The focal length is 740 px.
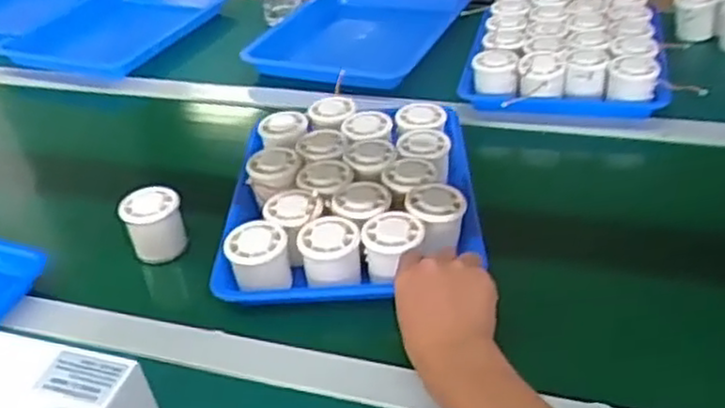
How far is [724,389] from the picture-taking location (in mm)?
878

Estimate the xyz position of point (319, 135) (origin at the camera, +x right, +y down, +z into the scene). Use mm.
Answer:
(-48, -76, 824)

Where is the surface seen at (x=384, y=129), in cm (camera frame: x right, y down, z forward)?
(2.5, -8.4, 83.0)

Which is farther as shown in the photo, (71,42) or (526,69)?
(71,42)

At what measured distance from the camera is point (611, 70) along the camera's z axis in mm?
910

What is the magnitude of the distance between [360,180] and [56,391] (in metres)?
0.36

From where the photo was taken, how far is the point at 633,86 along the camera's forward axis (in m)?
0.90

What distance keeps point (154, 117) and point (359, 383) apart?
243.0 cm

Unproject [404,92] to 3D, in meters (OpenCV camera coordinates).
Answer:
(0.060, -0.160, 1.060)

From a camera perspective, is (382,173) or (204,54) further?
(204,54)

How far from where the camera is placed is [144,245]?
76.1 cm

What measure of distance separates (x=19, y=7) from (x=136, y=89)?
1.553 ft

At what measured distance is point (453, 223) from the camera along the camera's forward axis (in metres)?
0.69

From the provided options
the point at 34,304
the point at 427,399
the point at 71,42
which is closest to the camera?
the point at 427,399

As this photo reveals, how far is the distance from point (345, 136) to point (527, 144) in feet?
0.97

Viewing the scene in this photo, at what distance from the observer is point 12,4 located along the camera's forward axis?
1428mm

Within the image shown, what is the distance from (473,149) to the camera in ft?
3.40

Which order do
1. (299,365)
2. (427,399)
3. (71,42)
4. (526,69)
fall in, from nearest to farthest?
1. (427,399)
2. (299,365)
3. (526,69)
4. (71,42)

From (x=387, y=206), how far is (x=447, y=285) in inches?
5.82

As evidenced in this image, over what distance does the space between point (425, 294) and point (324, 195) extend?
0.595 ft

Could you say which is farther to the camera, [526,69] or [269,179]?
[526,69]

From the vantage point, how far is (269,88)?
3.498 ft

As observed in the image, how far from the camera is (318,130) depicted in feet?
2.75
